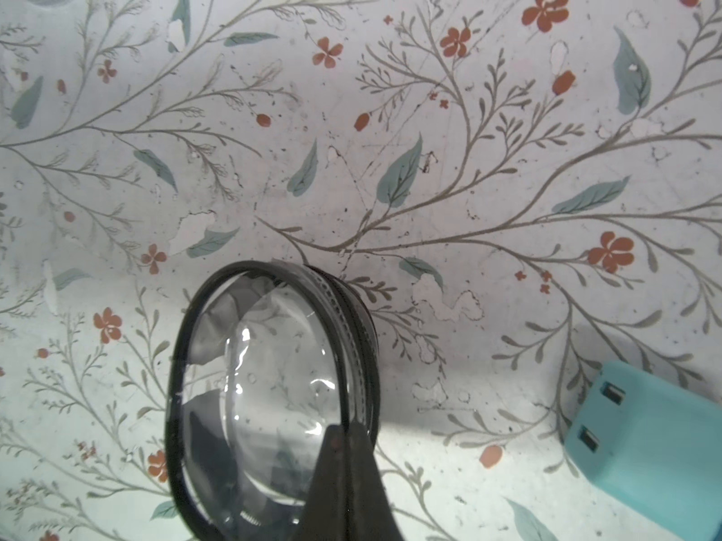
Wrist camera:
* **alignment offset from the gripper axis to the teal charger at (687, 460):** right 0.100 meters, then down 0.001 meters
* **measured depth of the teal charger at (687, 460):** 0.090 meters
